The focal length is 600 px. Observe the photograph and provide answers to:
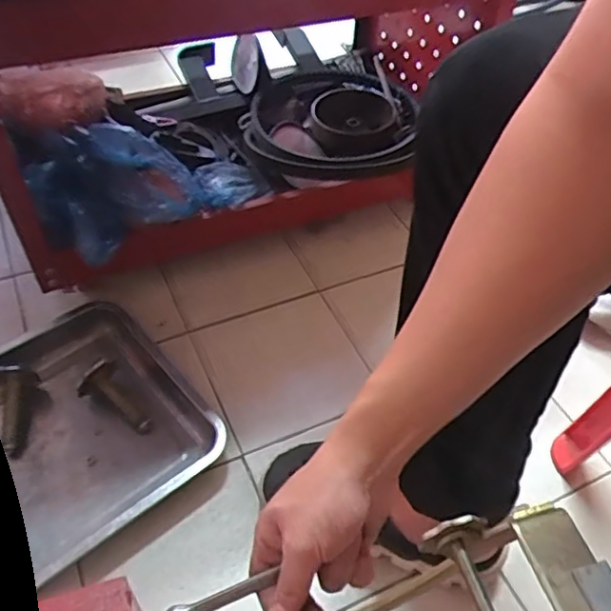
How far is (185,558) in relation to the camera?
2.006 feet

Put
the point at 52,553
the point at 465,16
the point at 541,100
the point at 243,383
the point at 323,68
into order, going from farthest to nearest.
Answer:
1. the point at 323,68
2. the point at 465,16
3. the point at 243,383
4. the point at 52,553
5. the point at 541,100

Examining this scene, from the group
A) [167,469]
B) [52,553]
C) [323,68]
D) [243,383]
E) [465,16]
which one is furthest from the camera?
[323,68]

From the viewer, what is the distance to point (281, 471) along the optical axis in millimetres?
630

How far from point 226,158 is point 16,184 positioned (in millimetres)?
316

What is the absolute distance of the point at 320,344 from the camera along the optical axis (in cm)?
80.7

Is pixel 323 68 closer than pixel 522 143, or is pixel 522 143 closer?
pixel 522 143

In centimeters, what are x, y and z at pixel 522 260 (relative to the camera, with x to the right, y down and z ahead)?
(10.6, -2.2, 29.2)

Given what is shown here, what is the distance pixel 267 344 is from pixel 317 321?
0.082 meters

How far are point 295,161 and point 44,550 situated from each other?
54.4 cm

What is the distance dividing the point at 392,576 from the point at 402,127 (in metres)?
0.619

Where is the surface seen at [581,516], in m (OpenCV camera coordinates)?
(0.315, 0.241, 0.682)

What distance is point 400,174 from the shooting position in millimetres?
844

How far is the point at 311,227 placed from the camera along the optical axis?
885 mm

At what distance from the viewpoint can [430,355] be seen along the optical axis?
320 millimetres

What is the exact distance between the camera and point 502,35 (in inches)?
13.47

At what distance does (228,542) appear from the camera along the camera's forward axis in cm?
62.8

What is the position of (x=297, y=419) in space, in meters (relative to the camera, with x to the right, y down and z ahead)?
(-0.010, 0.138, 0.727)

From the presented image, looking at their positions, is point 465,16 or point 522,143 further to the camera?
point 465,16

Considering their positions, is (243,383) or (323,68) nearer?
(243,383)

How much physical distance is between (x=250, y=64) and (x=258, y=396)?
52.1 centimetres

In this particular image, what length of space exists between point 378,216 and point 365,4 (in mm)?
328

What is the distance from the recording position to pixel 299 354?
0.795 metres
